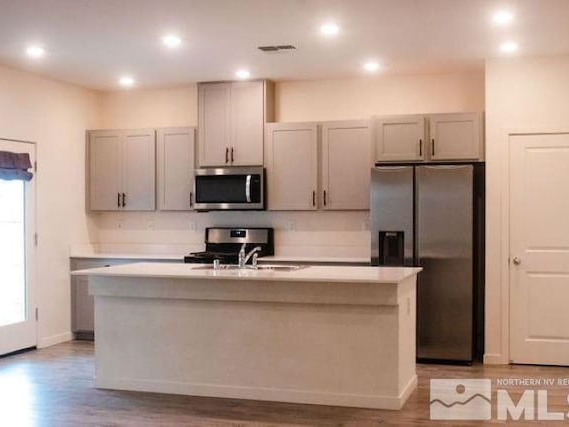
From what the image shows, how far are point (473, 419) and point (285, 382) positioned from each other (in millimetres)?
1234

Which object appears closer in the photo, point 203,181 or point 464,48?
point 464,48

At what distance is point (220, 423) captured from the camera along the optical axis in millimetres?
4316

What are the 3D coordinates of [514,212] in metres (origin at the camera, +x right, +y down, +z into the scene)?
(1.97, -0.01, 6.04)

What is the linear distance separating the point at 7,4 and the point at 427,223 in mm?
3670

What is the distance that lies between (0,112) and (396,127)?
140 inches

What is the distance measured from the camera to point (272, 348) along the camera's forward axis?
477 cm

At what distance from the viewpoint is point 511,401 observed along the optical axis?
4.76m

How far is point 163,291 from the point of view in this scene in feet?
16.3

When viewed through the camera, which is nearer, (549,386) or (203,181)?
(549,386)

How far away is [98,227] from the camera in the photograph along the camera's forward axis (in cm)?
778

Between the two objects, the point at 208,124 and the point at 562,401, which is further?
the point at 208,124

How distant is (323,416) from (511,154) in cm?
295

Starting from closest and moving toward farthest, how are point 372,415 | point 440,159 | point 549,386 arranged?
1. point 372,415
2. point 549,386
3. point 440,159

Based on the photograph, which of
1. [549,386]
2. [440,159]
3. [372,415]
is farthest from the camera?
[440,159]

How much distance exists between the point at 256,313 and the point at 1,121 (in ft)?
10.4

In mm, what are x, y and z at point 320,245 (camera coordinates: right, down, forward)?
(360, 320, 7052)

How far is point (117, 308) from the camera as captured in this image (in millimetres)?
5099

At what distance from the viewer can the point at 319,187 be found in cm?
676

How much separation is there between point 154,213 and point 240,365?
318cm

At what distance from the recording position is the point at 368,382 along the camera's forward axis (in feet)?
15.1

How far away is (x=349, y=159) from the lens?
664 centimetres

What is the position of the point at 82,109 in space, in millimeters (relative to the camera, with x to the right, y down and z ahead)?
(-2144, -1104, 7476)
